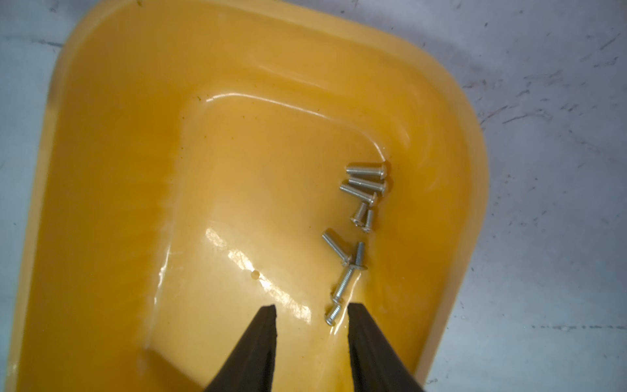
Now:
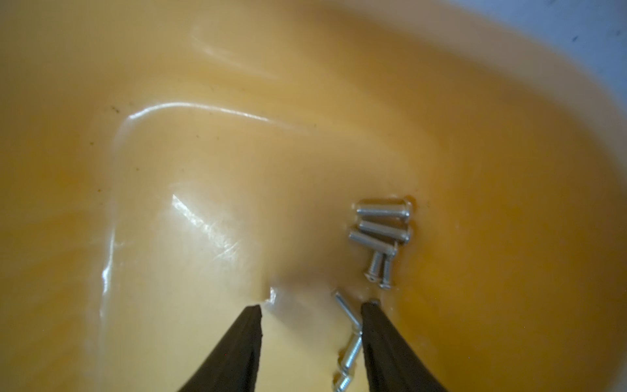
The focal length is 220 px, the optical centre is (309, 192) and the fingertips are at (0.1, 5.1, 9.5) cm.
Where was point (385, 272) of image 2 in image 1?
[368, 218]
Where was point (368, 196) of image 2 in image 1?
[355, 160]
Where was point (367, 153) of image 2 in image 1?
[351, 128]
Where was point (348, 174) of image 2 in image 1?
[340, 144]
